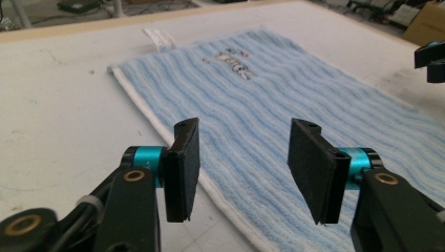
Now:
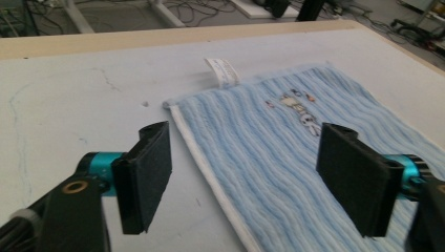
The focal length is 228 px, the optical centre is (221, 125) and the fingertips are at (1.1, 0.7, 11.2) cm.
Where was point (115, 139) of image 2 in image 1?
[64, 98]
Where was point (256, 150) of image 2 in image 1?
[191, 93]
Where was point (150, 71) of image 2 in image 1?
[95, 48]
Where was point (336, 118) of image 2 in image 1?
[266, 65]
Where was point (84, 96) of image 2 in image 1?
[33, 71]
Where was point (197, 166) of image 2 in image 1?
[137, 107]
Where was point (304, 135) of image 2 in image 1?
[236, 80]
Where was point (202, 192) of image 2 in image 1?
[140, 124]
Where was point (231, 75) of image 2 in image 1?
[167, 40]
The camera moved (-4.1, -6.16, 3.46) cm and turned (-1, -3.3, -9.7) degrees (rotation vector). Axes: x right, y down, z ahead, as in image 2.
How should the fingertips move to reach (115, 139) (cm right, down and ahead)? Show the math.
Same point in image 1: (64, 98)
Lens distortion: small
Without the rotation = (64, 98) rotated by (1, 3.3, 9.7) degrees = (89, 71)
Parallax in y = 71 - 139 = -68 px
Pixels from centre = 71 - 125 = -54 px
Depth = (focal length × move down - pixels from centre × move ahead) / parallax = (228 × (-6.16) - (-54) × 3.46) / (-68) = (-1404.48 - (-186.84)) / (-68) = -1217.64 / (-68) = 17.9 cm
Right of the camera = (x - centre x) × depth / focal length = (115 - 221) × 17.9 / 228 = -8.3 cm
Down from the camera = (y - centre y) × depth / focal length = (139 - 125) × 17.9 / 228 = 1.1 cm
Offset = (right, down, depth) - fingertips = (-8.3, 1.1, 17.9) - (1.1, 0.7, 11.2) = (-9.4, 0.4, 6.7) cm
Between the fingers? no
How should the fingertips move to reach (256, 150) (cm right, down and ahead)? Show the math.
Same point in image 1: (191, 93)
Lens distortion: small
Without the rotation = (191, 93) rotated by (1, 3.3, 9.7) degrees = (210, 86)
Parallax in y = 86 - 150 = -64 px
Pixels from centre = 86 - 125 = -39 px
Depth = (focal length × move down - pixels from centre × move ahead) / parallax = (228 × (-6.16) - (-39) × 3.46) / (-64) = (-1404.48 - (-134.94)) / (-64) = -1269.54 / (-64) = 19.8 cm
Right of the camera = (x - centre x) × depth / focal length = (256 - 221) × 19.8 / 228 = 3.0 cm
Down from the camera = (y - centre y) × depth / focal length = (150 - 125) × 19.8 / 228 = 2.2 cm
Offset = (right, down, depth) - fingertips = (3.0, 2.2, 19.8) - (1.1, 0.7, 11.2) = (1.9, 1.5, 8.6) cm
Between the fingers? no
